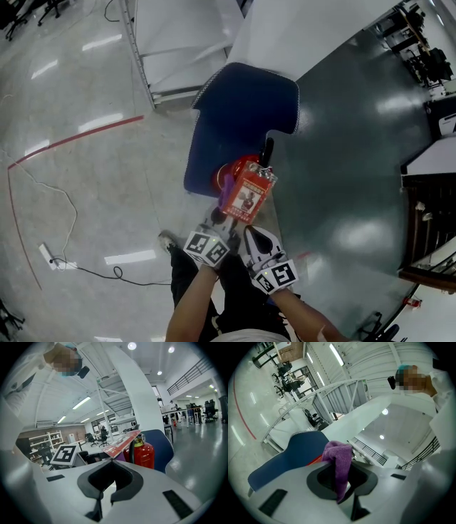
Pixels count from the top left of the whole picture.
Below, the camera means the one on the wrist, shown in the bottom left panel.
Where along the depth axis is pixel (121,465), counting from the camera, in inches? 3.2
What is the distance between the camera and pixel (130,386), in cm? 46.0
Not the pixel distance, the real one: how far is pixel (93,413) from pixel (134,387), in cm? 468.2
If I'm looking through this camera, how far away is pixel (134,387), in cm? 44.8
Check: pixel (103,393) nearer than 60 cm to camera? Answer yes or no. No
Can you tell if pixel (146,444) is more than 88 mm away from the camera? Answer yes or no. Yes
